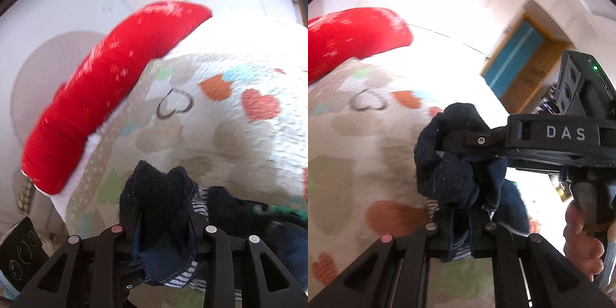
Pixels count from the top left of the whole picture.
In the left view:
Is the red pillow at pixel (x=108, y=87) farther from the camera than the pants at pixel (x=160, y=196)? yes
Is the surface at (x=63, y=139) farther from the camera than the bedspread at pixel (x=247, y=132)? yes
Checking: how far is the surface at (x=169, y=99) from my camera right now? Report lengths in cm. 37.6 centimeters
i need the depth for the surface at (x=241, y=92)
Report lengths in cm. 25.3 centimeters
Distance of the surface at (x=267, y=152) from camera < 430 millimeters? yes
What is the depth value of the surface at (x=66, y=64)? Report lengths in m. 1.059 meters
